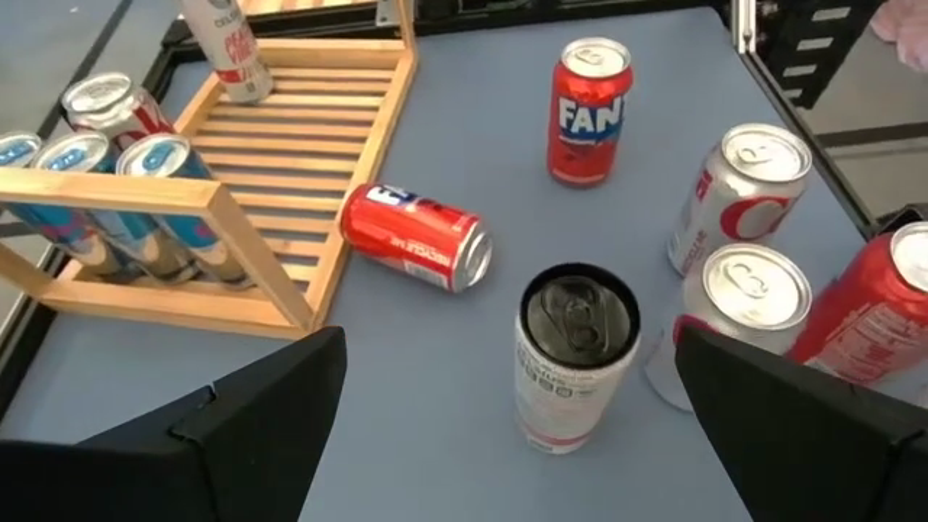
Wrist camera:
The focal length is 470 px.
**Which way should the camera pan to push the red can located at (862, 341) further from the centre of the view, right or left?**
left

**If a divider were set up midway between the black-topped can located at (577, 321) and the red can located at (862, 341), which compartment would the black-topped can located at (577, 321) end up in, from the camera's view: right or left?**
left

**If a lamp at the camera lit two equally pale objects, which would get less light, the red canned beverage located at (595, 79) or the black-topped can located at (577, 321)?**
the red canned beverage

